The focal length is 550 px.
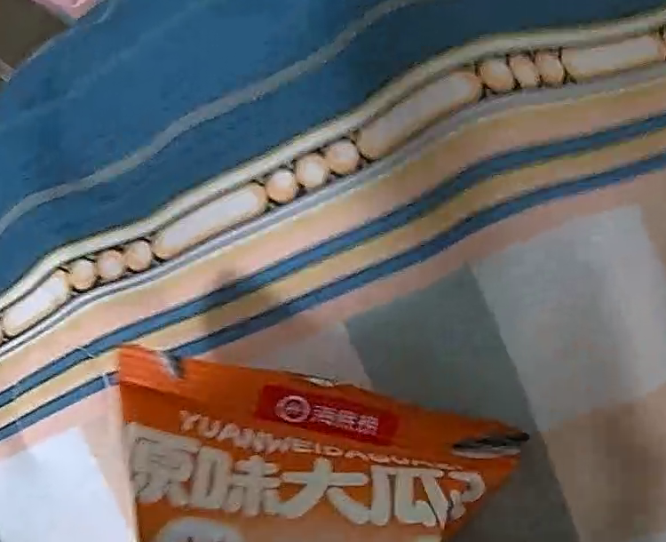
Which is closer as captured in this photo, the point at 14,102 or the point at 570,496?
the point at 570,496

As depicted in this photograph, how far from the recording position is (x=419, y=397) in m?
0.106

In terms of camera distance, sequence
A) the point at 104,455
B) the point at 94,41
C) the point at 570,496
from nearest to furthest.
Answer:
the point at 570,496
the point at 104,455
the point at 94,41

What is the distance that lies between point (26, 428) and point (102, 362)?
1.29 inches

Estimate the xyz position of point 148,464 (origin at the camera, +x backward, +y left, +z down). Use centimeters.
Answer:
(-8.0, 3.0, 3.0)

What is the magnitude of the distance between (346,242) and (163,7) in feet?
0.301

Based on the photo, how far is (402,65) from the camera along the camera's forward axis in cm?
11.4

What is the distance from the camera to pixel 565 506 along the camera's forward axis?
0.098 m

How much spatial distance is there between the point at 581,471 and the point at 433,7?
107 millimetres

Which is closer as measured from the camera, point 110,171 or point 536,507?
point 536,507

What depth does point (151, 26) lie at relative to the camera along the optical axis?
0.138 m

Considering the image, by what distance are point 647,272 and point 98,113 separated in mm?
138

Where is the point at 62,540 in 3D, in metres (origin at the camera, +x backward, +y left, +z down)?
(-0.120, 0.074, 0.068)

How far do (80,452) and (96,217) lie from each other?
5.9cm

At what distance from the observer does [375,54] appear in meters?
0.116

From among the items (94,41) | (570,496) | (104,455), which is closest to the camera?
(570,496)

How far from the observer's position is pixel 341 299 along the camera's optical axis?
0.366 ft

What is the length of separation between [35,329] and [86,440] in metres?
0.033

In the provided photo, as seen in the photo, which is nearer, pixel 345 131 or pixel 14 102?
pixel 345 131

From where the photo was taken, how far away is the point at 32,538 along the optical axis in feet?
0.401

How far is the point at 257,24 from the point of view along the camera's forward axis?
0.417 feet

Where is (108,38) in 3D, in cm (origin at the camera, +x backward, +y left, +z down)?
(-14.3, 6.5, -7.3)

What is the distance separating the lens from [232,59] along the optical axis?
0.127 meters
